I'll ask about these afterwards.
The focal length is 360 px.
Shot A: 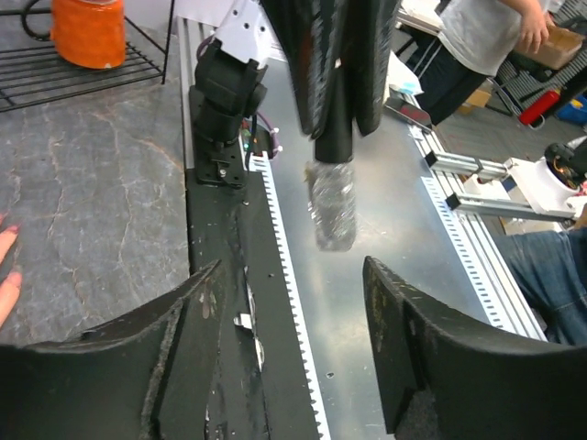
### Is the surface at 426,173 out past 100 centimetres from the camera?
no

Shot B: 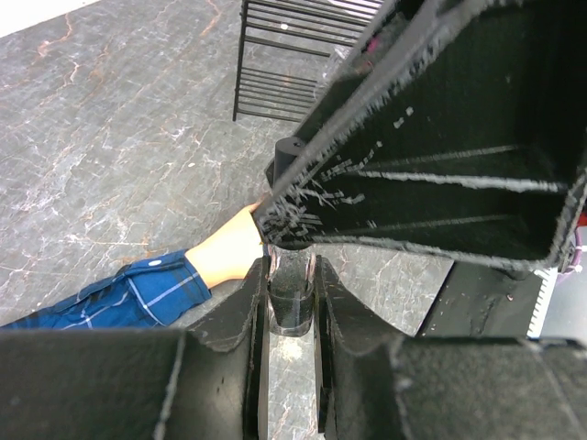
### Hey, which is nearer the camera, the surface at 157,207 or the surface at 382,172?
surface at 382,172

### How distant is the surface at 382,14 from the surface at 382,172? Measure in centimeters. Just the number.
4.7

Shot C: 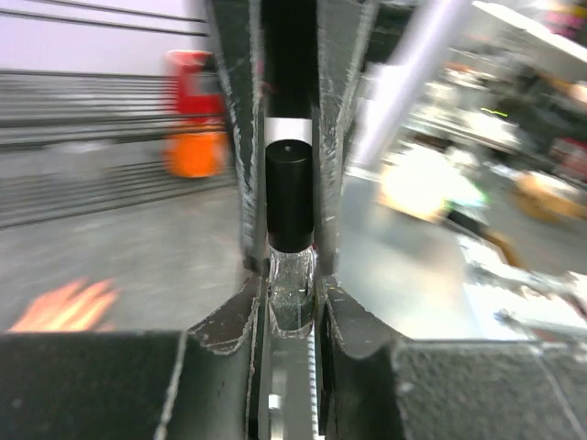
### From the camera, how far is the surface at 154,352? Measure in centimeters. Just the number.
3.4

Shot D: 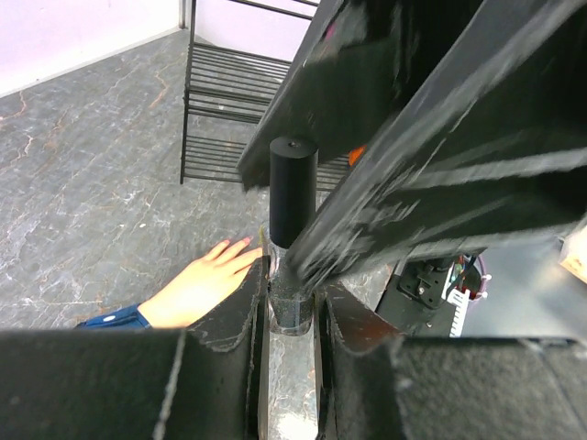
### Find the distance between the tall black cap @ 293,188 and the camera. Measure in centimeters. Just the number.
10.8

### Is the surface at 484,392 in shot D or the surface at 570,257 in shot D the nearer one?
surface at 484,392 in shot D

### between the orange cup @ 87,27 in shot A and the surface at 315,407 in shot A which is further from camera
orange cup @ 87,27 in shot A

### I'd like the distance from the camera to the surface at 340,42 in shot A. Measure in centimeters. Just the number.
12.0

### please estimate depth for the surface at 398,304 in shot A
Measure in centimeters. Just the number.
9.9

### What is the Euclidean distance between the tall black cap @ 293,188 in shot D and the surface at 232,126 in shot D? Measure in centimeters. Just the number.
63.2

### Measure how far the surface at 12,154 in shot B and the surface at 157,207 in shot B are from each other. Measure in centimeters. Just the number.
18.6

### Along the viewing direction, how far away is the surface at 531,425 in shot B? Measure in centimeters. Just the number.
3.0

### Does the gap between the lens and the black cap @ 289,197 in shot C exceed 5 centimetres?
yes

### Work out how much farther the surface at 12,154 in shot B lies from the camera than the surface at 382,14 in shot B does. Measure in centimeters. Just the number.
32.8

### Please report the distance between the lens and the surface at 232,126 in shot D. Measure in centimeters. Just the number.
70.1

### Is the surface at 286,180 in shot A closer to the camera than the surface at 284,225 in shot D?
no

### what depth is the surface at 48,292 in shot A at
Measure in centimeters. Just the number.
34.3

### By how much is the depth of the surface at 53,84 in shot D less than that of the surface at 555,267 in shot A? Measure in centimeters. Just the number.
11.5

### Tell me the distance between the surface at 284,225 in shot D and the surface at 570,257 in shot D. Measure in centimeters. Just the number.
77.7

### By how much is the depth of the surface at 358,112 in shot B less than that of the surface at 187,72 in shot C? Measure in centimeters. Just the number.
44.3

